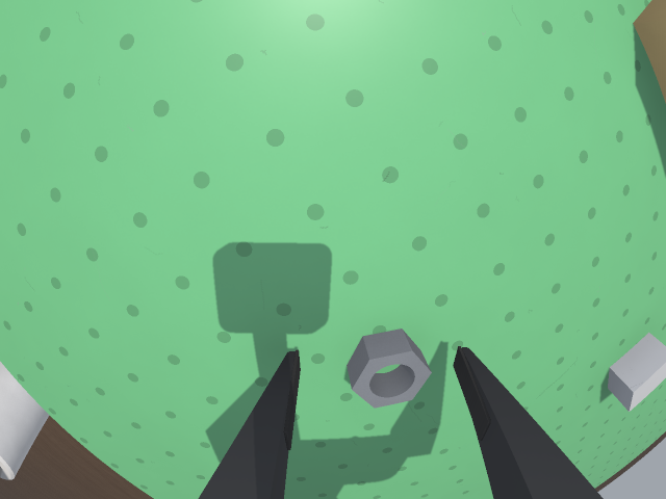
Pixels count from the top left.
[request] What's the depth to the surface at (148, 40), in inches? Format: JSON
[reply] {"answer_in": 3.8}
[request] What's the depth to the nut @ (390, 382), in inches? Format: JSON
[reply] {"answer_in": 6.2}
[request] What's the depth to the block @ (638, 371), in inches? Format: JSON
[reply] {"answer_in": 6.9}
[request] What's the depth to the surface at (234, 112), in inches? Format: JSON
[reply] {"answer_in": 4.4}
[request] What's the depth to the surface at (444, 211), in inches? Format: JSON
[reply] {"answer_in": 5.3}
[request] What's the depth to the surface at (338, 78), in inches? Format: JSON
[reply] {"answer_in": 4.4}
